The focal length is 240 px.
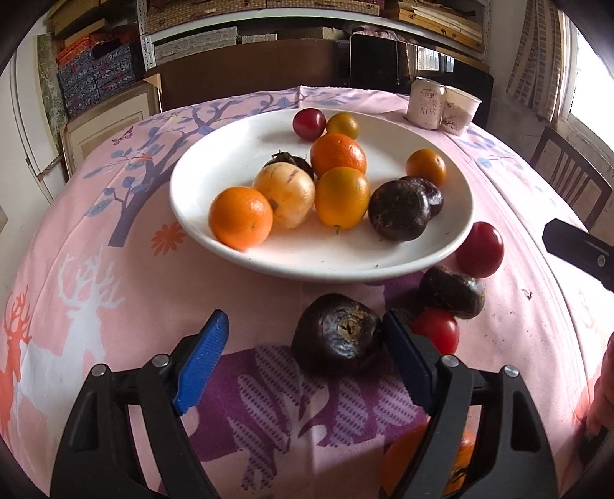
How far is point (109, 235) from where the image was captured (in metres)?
0.168

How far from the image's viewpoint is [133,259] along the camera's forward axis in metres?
0.152

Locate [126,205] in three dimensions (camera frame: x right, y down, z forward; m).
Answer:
(-0.188, -0.050, 0.195)

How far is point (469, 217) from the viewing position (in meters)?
0.130

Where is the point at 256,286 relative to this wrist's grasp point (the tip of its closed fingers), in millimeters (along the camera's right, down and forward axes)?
(-29, -14, 10)

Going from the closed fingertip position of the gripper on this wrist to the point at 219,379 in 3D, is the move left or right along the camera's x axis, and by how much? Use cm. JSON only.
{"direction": "left", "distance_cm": 4.3}

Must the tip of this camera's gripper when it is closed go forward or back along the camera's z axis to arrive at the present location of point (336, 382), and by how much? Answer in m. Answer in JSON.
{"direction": "back", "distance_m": 0.025}

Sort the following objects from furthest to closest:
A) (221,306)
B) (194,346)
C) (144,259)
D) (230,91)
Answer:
(230,91), (144,259), (221,306), (194,346)

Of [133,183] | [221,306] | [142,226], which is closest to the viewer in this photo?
[221,306]

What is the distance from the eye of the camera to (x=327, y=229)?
15.6 centimetres

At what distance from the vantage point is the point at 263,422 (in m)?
0.092

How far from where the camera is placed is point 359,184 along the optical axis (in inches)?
5.46

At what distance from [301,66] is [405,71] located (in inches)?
70.57

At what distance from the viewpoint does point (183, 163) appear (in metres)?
0.171

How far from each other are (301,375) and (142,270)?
5.24 inches

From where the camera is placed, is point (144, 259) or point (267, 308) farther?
point (144, 259)

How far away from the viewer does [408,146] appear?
22.6 centimetres

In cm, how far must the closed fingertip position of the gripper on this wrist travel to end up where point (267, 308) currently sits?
2.1

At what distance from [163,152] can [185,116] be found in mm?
156

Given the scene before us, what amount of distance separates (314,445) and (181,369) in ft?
0.235

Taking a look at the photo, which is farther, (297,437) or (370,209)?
(370,209)

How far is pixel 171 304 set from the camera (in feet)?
0.428

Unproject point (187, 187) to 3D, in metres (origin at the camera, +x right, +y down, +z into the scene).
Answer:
(-0.088, -0.049, 0.158)

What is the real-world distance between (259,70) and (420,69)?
205.0 cm

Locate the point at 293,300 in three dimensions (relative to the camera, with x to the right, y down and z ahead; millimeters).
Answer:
(-6, 28, 135)

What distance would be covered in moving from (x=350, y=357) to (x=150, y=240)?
0.171 m

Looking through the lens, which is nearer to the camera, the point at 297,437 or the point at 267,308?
the point at 297,437
